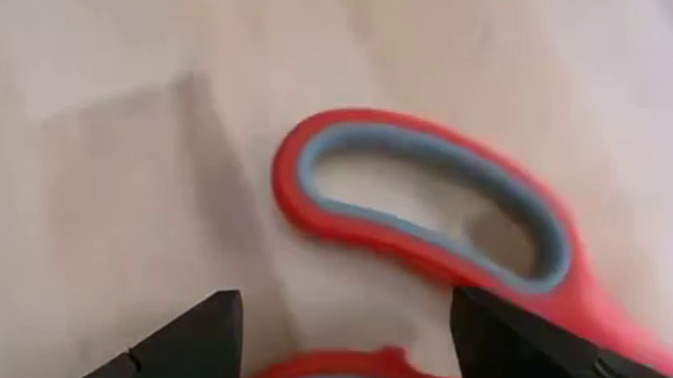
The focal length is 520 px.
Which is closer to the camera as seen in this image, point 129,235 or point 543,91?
point 129,235

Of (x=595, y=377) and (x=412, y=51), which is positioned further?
(x=412, y=51)

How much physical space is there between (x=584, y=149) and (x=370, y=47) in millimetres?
58

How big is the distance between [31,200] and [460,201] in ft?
0.32

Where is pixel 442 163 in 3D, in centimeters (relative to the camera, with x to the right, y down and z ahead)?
(2.5, -0.6, 12.5)

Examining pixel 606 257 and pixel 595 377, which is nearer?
pixel 595 377

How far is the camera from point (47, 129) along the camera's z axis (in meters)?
0.12

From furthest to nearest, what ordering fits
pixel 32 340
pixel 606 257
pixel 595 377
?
pixel 606 257, pixel 32 340, pixel 595 377

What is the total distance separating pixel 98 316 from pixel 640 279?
123 millimetres

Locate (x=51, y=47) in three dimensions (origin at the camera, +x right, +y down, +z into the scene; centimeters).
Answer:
(-6.8, -3.4, 12.0)

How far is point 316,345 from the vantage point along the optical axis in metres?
0.11

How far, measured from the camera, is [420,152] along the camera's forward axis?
12.4cm

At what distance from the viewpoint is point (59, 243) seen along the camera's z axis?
108 millimetres

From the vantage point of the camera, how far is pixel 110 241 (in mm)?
110

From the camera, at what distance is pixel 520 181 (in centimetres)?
12.5

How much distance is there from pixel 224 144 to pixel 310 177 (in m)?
0.02

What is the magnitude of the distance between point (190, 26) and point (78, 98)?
32mm

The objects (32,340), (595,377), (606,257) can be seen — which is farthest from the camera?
(606,257)

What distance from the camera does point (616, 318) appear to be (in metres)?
0.12

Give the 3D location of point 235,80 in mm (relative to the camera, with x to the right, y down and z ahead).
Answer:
(-24, -26, 124)

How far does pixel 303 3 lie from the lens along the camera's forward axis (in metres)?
0.13

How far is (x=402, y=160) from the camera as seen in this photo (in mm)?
124

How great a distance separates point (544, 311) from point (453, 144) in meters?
0.04
